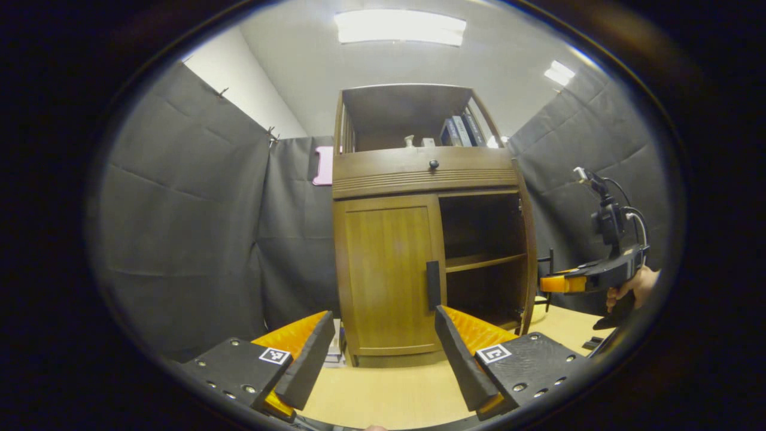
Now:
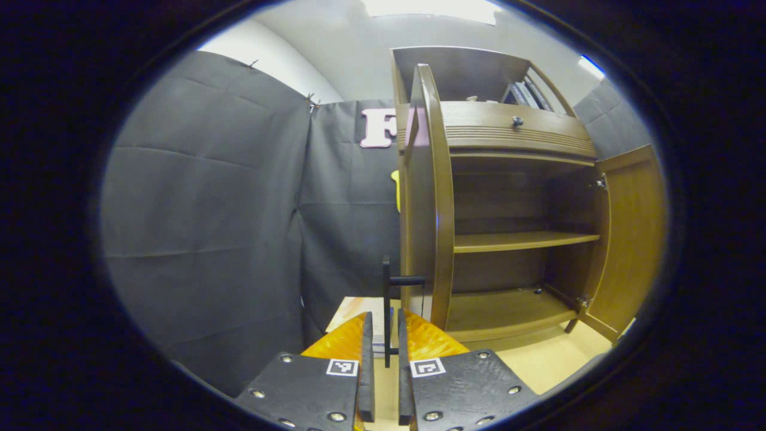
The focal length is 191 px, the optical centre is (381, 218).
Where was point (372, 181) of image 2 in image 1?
[323, 217]
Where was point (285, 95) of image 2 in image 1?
[249, 131]
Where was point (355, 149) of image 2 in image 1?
[308, 187]
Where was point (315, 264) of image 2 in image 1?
[274, 292]
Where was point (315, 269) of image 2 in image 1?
[275, 297]
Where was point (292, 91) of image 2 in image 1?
[254, 125]
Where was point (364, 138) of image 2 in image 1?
[316, 176]
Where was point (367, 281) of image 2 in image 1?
[322, 306]
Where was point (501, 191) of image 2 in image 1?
hidden
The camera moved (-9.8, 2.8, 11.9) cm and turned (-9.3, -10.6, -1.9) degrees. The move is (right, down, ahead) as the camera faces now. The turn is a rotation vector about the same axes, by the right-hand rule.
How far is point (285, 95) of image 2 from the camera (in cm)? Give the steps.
Match in image 1: (249, 131)
Lens distortion: too large to triangulate
Depth ≈ 94.3 cm
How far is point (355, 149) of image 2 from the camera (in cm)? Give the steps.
Match in image 1: (308, 187)
Lens distortion: too large to triangulate
Depth ≈ 114.6 cm
